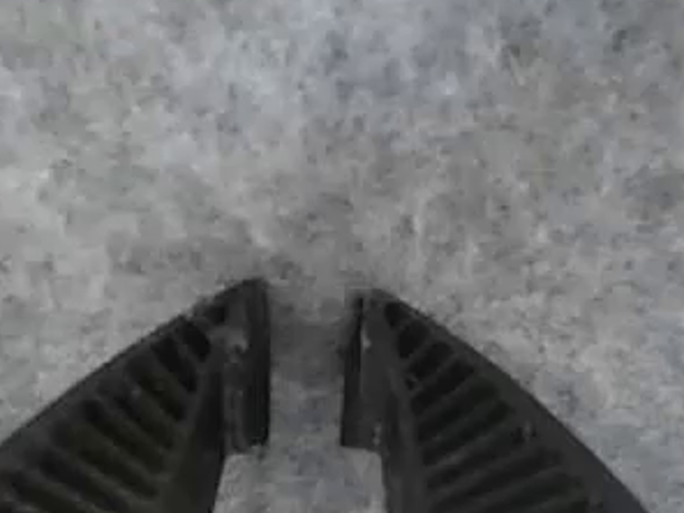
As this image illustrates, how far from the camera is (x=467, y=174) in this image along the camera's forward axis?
0.116 metres

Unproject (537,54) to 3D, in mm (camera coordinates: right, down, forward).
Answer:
(21, -22, 111)

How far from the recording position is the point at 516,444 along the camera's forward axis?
0.102 metres

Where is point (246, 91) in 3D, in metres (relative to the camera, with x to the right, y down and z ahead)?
(-0.010, -0.017, 0.110)

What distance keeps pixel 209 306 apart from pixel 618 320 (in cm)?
4.8

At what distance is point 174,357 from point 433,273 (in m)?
0.031

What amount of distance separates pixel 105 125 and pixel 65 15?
0.012 metres

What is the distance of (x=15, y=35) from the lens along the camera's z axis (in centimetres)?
10.6

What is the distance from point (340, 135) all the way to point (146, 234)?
2.4 cm

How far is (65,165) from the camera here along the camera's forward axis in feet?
0.367

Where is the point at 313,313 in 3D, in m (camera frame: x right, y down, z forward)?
(-0.003, 0.006, 0.121)

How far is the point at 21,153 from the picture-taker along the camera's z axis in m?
0.111

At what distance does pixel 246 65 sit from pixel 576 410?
0.057 meters

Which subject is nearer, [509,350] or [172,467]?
[172,467]

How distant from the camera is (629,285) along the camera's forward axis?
0.403 ft

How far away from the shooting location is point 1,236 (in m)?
0.115

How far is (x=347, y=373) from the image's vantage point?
0.398 ft

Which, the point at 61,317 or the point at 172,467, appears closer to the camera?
the point at 172,467

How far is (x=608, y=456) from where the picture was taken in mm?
132
